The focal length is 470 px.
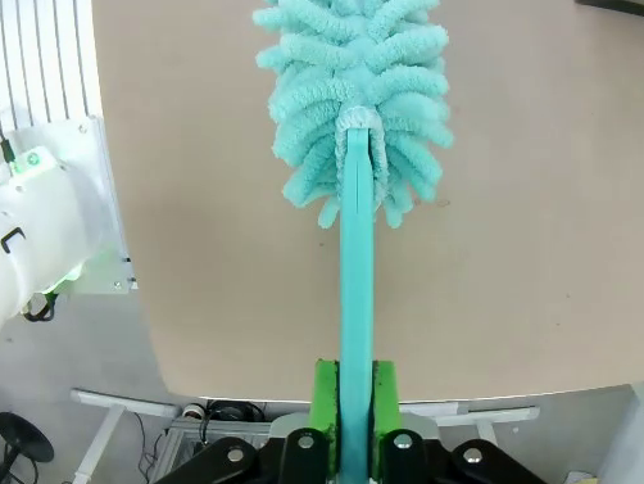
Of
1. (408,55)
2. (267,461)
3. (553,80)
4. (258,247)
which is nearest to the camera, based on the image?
(267,461)

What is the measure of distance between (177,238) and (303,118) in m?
0.311

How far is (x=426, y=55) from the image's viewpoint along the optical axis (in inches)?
5.50

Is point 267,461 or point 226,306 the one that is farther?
point 226,306

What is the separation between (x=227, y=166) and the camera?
1.268ft

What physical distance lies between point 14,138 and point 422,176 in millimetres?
615

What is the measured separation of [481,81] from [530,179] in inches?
3.53

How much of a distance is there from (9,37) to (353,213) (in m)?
0.599

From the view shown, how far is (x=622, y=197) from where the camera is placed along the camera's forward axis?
34.9 cm

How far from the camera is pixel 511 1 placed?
30.0 centimetres

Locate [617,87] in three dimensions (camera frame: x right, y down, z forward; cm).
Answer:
(23.9, -12.6, 31.2)

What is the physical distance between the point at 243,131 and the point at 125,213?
0.145 meters

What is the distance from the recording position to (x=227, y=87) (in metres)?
0.357

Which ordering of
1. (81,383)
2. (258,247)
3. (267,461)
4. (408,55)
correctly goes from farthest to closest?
(81,383) > (258,247) > (408,55) > (267,461)

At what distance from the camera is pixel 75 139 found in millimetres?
533

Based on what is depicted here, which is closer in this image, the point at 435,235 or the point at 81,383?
the point at 435,235

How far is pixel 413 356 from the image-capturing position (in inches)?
17.50

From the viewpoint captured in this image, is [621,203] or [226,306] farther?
[226,306]

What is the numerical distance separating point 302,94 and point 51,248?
0.449 m

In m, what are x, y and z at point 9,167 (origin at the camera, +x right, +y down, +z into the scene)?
(-0.416, -0.102, 0.524)

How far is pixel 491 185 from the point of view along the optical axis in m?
0.362

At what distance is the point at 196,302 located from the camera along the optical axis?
45.0 centimetres

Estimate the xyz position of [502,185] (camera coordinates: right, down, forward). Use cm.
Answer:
(14.7, -4.6, 36.1)
